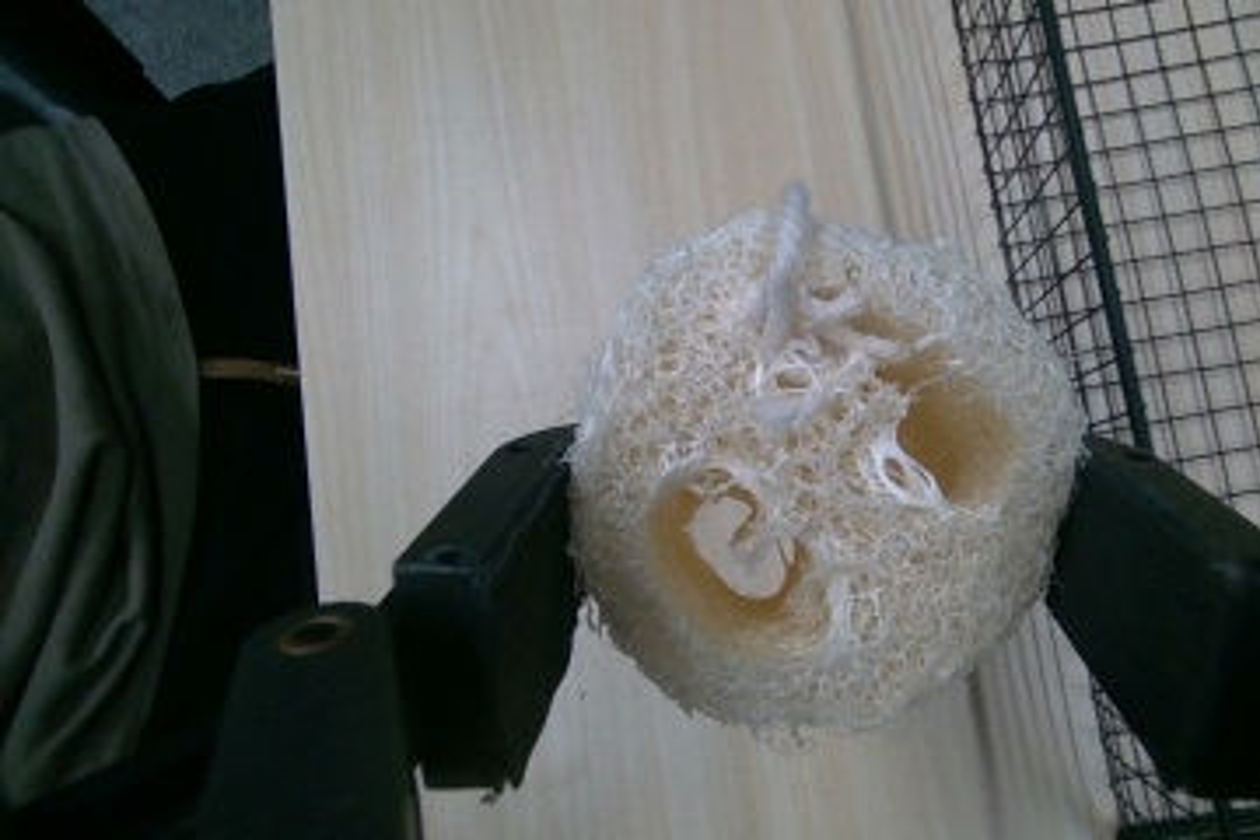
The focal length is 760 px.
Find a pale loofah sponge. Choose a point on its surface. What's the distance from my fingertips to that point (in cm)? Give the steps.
Where the fingertips would meet: pixel (800, 464), depth ≈ 11.2 cm
Pale loofah sponge: pixel (827, 446), depth ≈ 7.3 cm
Forward = object depth - fingertip depth = 7.3 - 11.2 = -3.9 cm
Right of the fingertips ≈ 0.0 cm
Down from the fingertips ≈ -0.4 cm
Straight-line distance = sqrt(forward^2 + right^2 + down^2) = sqrt((-3.9)^2 + 0.0^2 + (-0.4)^2) = 3.9 cm
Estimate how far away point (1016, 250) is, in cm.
25.2
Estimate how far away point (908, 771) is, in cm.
23.4
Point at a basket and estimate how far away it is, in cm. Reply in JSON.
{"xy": [1233, 145], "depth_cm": 25.1}
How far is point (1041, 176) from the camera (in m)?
0.26
